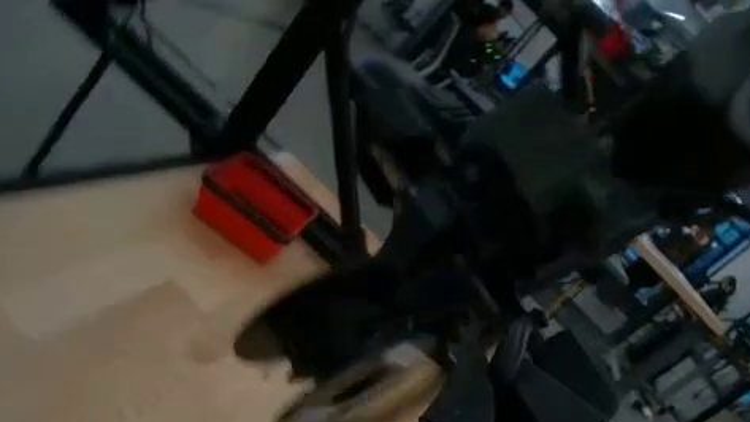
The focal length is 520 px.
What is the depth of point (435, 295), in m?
0.22
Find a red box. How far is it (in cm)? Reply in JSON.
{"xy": [256, 207], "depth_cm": 56.5}
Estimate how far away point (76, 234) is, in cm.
42.0
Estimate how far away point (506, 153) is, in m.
0.19
